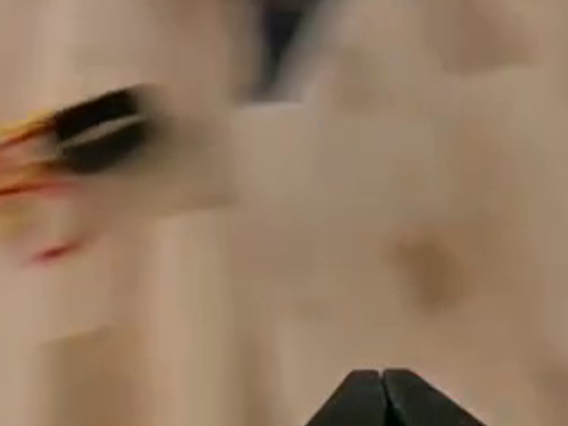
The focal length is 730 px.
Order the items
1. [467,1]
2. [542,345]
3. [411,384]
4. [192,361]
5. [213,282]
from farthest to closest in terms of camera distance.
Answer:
[467,1] → [213,282] → [192,361] → [542,345] → [411,384]

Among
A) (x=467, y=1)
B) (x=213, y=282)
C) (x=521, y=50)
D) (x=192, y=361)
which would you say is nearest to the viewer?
(x=192, y=361)

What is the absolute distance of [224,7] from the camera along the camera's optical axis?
1.301ft

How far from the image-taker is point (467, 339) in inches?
9.92

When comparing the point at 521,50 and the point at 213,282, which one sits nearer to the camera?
the point at 213,282

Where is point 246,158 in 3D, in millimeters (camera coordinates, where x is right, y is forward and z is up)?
(-16, 326, 23)

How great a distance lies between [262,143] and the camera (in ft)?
1.08

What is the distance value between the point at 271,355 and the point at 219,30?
0.19m

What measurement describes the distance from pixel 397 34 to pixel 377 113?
0.174 ft

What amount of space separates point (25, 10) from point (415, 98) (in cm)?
23.8

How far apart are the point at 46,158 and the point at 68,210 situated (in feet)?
0.11

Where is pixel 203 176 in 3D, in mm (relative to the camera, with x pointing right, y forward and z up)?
(-35, 325, 15)

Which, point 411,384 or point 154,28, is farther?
point 154,28

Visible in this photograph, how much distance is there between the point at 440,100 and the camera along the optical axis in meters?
0.33

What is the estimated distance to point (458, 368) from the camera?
0.805ft

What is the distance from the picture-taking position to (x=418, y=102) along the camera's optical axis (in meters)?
0.33

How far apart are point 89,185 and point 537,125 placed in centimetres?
19.8

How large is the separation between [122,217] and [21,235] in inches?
1.82

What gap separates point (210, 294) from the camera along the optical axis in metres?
0.29

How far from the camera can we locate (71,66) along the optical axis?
39.2cm

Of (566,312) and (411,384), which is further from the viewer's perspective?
(566,312)

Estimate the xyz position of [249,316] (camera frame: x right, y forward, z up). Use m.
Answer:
(-0.013, 0.276, -0.039)

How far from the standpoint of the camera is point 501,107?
31.6cm
